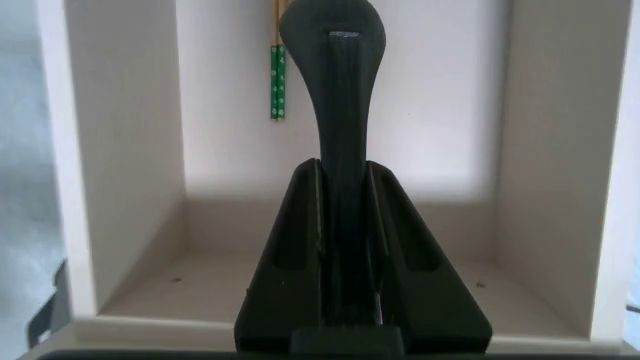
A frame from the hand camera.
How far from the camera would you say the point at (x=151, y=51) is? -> 11.3 inches
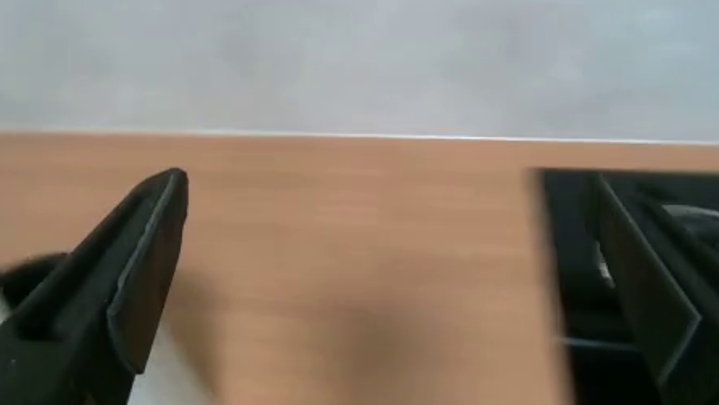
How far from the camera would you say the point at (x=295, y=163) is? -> 30.9 inches
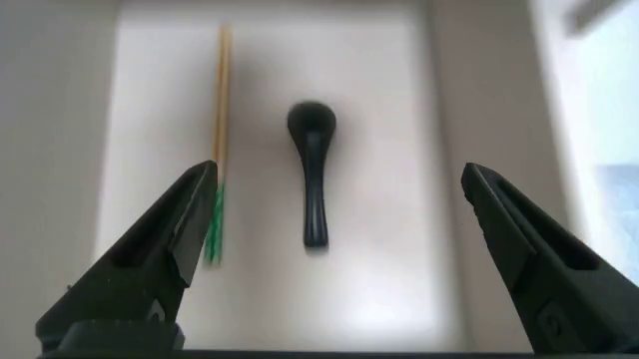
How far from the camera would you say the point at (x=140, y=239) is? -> 3.2 inches
